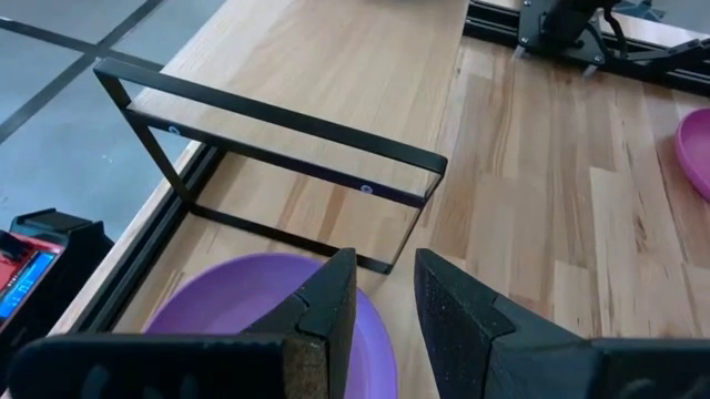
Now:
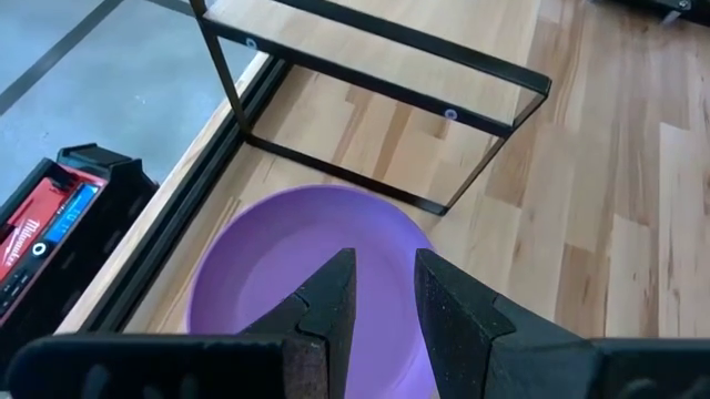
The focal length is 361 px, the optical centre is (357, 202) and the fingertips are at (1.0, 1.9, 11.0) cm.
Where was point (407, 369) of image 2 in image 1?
out of view
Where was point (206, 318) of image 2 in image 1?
out of view
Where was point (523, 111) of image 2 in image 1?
[430, 185]
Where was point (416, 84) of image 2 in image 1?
[332, 163]
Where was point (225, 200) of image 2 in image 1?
[168, 273]
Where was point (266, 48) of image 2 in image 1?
[189, 134]
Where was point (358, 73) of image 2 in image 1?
[277, 155]
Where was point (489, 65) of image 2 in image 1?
[389, 150]
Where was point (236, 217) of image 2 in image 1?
[179, 290]
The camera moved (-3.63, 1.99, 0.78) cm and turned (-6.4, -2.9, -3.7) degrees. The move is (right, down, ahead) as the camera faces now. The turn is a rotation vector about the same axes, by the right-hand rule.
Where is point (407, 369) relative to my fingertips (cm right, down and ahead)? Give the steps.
Same point in image 1: out of view, so can't triangulate
Estimated depth ≈ 26.6 cm
Right of the camera = (x - centre x) · depth / focal length = (407 - 357) · 26.6 / 361 = 3.7 cm
Down from the camera = (y - centre y) · depth / focal length = (369 - 202) · 26.6 / 361 = 12.3 cm
From the fingertips = (right, down, depth) - fingertips = (3.7, 12.3, 26.6) - (1.0, 1.9, 11.0) = (2.7, 10.4, 15.6) cm
Between the fingers? no
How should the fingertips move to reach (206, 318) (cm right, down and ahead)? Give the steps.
Same point in image 1: out of view, so can't triangulate
Estimated depth ≈ 26.1 cm
Right of the camera = (x - centre x) · depth / focal length = (206 - 357) · 26.1 / 361 = -10.9 cm
Down from the camera = (y - centre y) · depth / focal length = (318 - 202) · 26.1 / 361 = 8.4 cm
From the fingertips = (right, down, depth) - fingertips = (-10.9, 8.4, 26.1) - (1.0, 1.9, 11.0) = (-11.9, 6.5, 15.1) cm
Between the fingers? no
